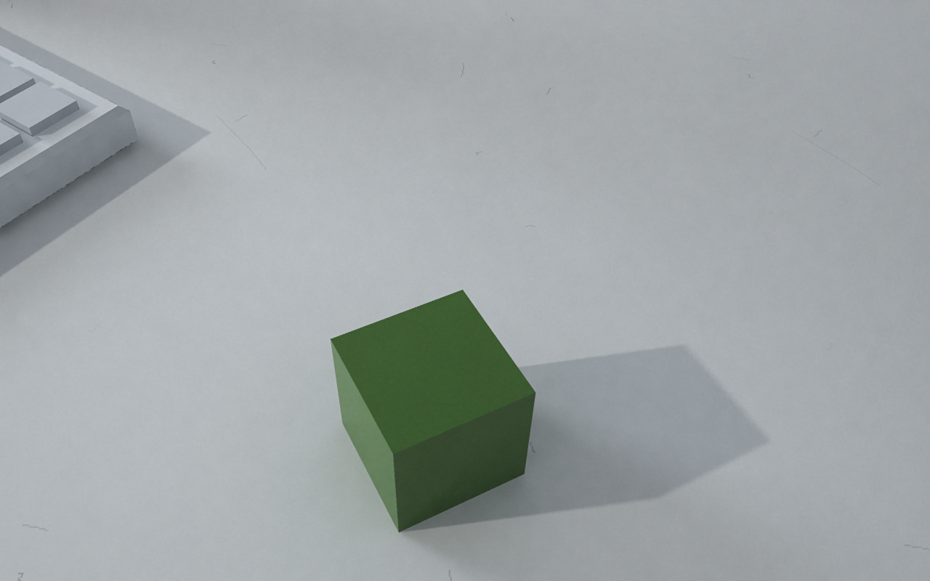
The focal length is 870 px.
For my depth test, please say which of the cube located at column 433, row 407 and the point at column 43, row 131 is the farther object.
The point at column 43, row 131
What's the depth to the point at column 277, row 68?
About 11.5 inches
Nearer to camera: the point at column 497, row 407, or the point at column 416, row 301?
The point at column 497, row 407
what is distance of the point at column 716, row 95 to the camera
About 11.3 inches
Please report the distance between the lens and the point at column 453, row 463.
About 6.7 inches
